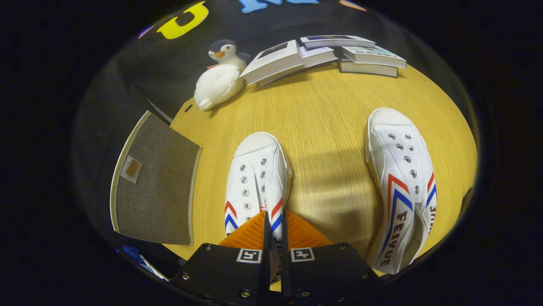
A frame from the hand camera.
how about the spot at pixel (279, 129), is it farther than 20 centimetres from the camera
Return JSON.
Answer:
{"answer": true}
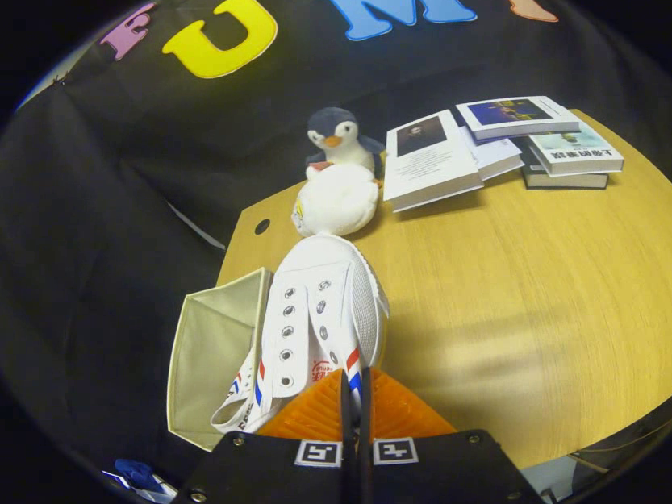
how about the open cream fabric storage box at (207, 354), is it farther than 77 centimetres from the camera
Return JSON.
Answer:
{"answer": false}
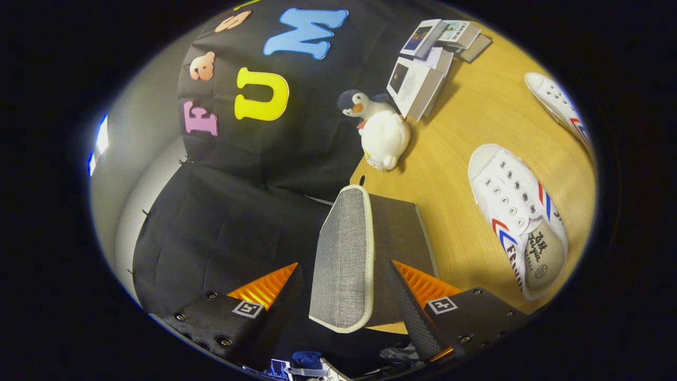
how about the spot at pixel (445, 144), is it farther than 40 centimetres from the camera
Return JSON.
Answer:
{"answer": false}
